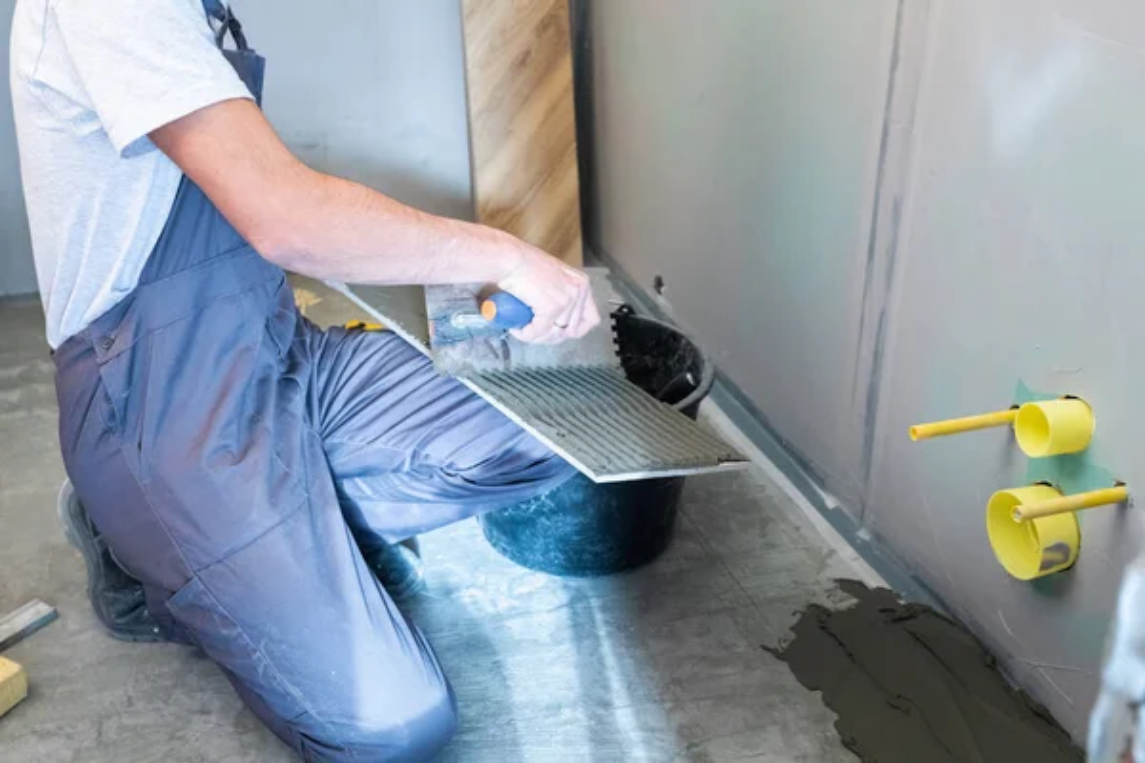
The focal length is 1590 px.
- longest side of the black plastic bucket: 0.38 metres.
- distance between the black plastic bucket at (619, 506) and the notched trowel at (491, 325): 0.38 metres.
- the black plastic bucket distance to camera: 2.19 metres.
